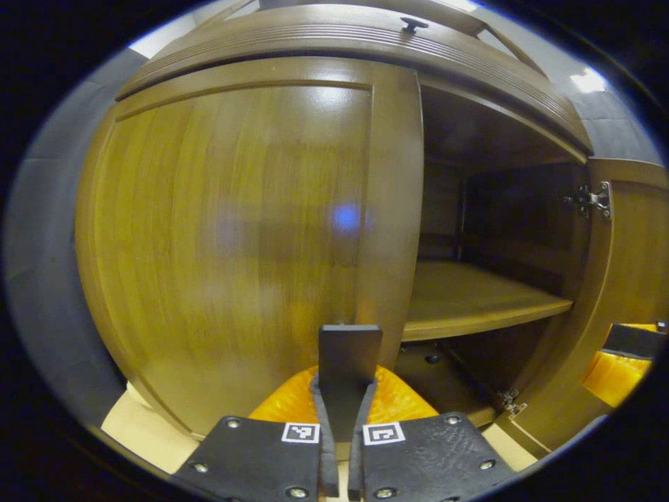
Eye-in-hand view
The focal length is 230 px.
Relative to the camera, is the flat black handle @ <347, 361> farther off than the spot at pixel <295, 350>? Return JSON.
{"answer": false}
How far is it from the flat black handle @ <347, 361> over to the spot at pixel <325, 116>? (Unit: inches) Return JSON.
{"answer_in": 6.2}
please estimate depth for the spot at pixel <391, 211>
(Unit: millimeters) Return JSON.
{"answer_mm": 133}
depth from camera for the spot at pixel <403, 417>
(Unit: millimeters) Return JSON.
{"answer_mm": 65}
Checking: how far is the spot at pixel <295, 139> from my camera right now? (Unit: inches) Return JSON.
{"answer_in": 4.6}
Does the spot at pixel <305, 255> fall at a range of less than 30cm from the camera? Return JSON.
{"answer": true}
